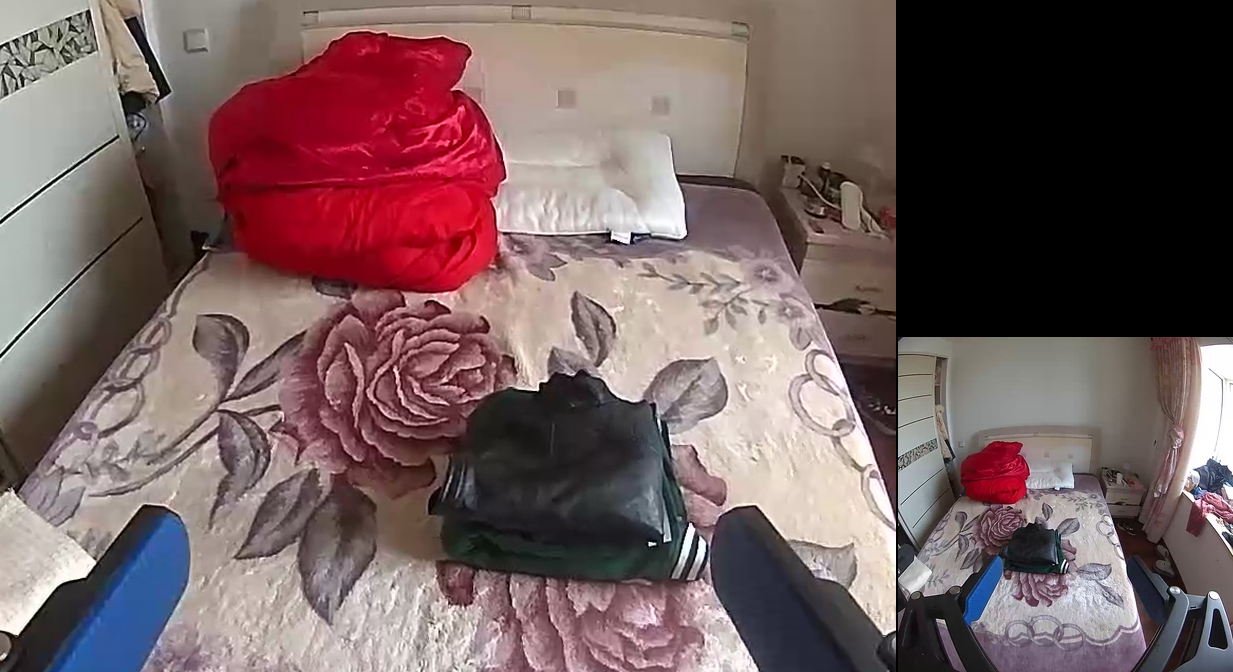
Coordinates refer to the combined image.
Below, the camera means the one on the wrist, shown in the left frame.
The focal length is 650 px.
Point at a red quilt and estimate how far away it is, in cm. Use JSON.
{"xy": [358, 162], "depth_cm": 125.6}
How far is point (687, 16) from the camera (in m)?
1.56
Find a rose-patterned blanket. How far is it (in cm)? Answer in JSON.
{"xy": [337, 660], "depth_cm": 68.4}
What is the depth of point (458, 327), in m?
1.21
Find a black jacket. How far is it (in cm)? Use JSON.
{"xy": [565, 458], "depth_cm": 79.8}
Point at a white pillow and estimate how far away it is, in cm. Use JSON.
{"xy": [596, 189], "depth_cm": 157.7}
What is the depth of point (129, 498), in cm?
89.2
